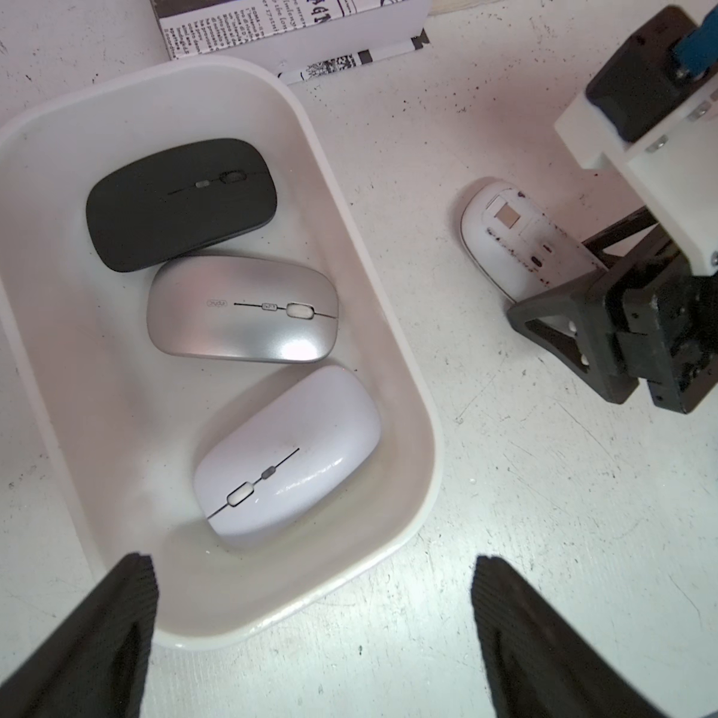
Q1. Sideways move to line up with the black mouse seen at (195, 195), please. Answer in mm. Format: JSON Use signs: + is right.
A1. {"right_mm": -77}

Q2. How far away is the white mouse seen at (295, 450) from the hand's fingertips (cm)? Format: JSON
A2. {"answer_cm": 12.7}

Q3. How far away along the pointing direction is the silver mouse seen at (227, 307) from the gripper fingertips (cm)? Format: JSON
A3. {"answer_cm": 15.1}

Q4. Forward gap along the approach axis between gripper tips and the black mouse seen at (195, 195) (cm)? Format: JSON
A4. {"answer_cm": 18.8}

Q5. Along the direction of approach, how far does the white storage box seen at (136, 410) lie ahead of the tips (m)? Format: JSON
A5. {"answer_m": 0.134}

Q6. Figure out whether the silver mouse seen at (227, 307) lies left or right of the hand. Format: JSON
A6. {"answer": "left"}

